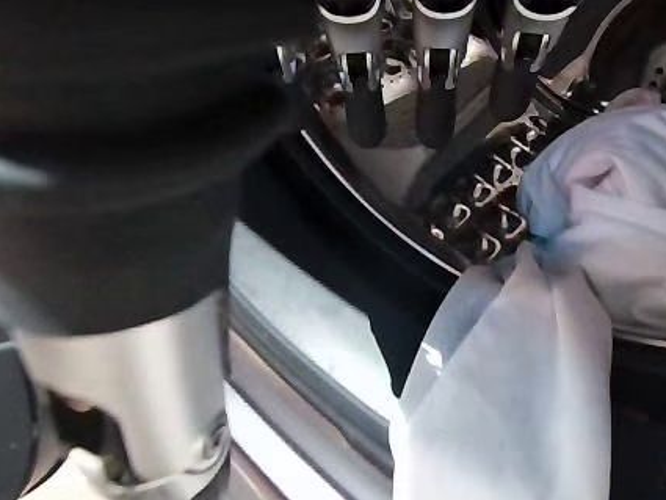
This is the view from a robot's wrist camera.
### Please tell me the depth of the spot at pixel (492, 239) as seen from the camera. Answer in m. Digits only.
0.390

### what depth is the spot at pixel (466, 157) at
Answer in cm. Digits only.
44.2

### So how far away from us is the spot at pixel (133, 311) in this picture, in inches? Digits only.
2.9

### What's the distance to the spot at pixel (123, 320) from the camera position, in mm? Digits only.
75

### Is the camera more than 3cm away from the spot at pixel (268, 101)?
yes

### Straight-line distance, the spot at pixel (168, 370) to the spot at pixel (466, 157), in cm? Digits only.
40.1

